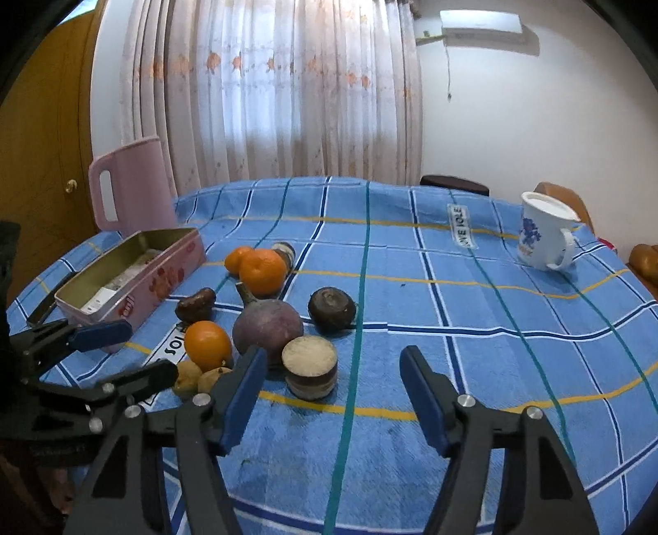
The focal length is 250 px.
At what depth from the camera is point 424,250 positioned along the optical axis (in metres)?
0.33

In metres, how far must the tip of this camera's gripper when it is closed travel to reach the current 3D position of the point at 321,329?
0.07

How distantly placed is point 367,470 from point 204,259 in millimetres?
318

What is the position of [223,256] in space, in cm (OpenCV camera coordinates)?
(-15.1, -3.8, 33.0)

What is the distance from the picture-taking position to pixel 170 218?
0.45 metres

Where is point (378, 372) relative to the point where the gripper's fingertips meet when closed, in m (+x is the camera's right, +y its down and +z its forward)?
(0.031, 0.026, 0.038)

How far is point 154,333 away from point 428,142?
2674mm

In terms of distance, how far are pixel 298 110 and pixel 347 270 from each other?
1.37 m

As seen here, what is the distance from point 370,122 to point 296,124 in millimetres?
710

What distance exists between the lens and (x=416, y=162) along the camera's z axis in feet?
7.13

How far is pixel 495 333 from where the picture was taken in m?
0.18

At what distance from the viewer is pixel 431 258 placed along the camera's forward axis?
1.001 feet

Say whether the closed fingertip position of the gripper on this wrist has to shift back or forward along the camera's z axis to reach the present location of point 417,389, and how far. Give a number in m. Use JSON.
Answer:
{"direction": "back", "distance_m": 0.042}

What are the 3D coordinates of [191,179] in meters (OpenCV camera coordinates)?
(-0.633, -0.470, 0.943)

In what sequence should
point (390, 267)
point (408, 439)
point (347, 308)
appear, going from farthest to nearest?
point (390, 267)
point (347, 308)
point (408, 439)

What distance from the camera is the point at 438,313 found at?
0.21 m

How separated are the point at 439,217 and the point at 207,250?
37.0 centimetres

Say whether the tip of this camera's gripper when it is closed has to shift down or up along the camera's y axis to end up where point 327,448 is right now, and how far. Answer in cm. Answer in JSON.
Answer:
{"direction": "down", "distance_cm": 5.6}

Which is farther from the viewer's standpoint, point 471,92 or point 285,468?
point 471,92

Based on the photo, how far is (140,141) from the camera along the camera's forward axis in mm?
323

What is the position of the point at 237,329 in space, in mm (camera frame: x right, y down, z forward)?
(-64, 31, 160)

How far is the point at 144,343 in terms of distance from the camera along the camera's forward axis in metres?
0.19

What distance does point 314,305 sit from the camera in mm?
203

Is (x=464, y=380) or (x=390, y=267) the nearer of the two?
(x=464, y=380)

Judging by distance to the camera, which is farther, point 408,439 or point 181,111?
point 181,111

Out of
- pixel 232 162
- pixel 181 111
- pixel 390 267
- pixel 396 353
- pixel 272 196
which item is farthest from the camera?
pixel 232 162

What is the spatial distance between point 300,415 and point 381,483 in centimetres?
6.5
